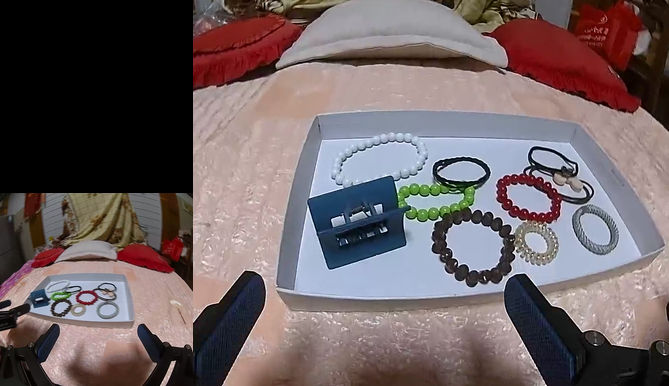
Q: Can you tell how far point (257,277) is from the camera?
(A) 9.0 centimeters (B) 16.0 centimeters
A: (A) 9.0 centimeters
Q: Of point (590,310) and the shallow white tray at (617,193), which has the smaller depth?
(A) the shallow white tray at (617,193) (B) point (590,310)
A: (B) point (590,310)
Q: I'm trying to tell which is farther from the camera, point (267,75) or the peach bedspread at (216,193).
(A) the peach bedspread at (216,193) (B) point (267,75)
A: (B) point (267,75)
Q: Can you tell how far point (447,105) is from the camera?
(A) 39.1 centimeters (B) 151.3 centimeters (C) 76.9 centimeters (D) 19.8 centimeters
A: (A) 39.1 centimeters
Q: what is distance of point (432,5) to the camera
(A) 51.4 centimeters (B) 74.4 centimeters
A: (A) 51.4 centimeters
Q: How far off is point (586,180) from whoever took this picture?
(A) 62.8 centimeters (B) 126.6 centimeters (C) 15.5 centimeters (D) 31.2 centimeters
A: (D) 31.2 centimeters
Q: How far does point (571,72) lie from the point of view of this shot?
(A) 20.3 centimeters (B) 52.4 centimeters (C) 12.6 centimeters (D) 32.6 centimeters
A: (B) 52.4 centimeters
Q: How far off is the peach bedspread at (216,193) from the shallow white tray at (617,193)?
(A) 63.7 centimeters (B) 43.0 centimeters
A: (B) 43.0 centimeters
